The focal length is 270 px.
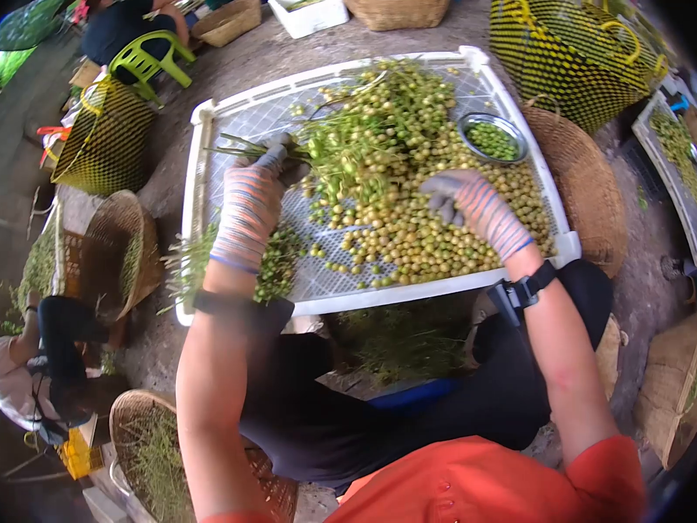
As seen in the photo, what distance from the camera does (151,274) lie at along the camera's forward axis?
819mm

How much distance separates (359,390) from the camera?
715mm

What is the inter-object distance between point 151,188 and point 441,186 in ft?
4.33

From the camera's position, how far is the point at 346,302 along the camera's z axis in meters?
0.44

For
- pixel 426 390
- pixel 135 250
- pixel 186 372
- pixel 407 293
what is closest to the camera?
pixel 186 372

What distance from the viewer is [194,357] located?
0.707 feet

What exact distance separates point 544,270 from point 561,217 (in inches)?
9.92

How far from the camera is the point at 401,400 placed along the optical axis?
0.48m

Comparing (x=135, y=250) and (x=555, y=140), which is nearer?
(x=555, y=140)

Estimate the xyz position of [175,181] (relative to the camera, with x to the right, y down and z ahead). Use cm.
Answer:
(-79.3, -37.1, 100.8)

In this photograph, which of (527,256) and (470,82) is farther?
(470,82)

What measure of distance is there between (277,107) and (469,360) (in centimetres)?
80.3

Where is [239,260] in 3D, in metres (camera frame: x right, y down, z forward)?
(-0.109, -0.001, 0.253)

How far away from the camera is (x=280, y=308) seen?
282 mm

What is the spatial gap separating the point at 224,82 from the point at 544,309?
1.65m

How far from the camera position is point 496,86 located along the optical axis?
1.562 ft

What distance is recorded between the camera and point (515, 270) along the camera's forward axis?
0.29m

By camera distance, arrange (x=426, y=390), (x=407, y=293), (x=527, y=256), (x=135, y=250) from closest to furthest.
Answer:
1. (x=527, y=256)
2. (x=407, y=293)
3. (x=426, y=390)
4. (x=135, y=250)

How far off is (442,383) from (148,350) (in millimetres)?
1078

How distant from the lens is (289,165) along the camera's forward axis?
12.35 inches

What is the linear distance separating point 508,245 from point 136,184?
1.47m

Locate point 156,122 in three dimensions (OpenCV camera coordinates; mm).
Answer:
(-1062, -786, 1064)

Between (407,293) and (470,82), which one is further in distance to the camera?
(470,82)
